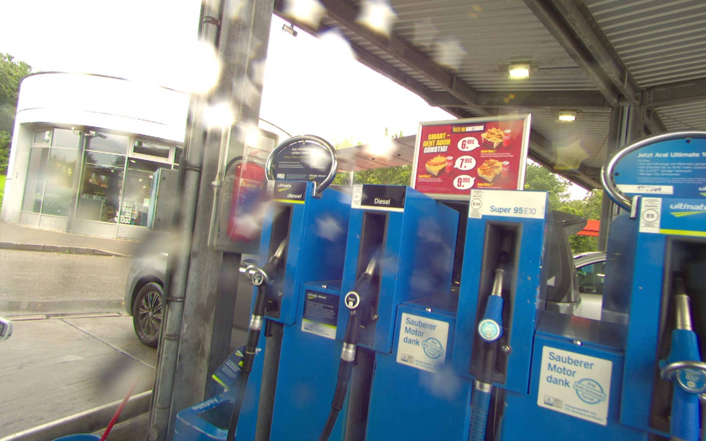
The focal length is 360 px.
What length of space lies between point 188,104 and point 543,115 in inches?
74.6

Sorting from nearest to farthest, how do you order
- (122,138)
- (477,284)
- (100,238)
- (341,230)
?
(341,230), (477,284), (100,238), (122,138)

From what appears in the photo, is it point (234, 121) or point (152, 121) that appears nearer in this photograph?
point (234, 121)

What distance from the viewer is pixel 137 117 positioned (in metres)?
12.7

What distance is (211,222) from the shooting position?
5.69 feet

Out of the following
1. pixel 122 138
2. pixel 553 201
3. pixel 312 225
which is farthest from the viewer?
pixel 122 138

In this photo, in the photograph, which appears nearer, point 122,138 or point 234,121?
point 234,121

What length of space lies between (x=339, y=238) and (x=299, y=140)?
1.33 ft

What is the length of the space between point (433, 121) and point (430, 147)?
9cm

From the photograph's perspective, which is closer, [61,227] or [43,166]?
[61,227]

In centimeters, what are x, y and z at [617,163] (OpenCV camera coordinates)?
(528, -129, 729)

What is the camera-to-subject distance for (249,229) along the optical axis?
180cm

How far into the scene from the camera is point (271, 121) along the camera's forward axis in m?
1.91

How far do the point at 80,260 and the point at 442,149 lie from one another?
1000 cm

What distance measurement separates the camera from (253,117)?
76.7 inches

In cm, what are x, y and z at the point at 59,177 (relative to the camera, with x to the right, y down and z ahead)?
(-1477, -254, 1816)

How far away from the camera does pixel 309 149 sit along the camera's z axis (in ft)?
4.53

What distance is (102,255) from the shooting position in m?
9.65

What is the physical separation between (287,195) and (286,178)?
0.35 ft

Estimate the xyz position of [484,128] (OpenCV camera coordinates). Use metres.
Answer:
(0.50, -0.37, 1.39)

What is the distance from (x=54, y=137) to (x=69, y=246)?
6455 mm

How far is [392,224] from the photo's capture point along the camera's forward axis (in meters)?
1.21

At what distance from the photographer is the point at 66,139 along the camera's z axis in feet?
50.9
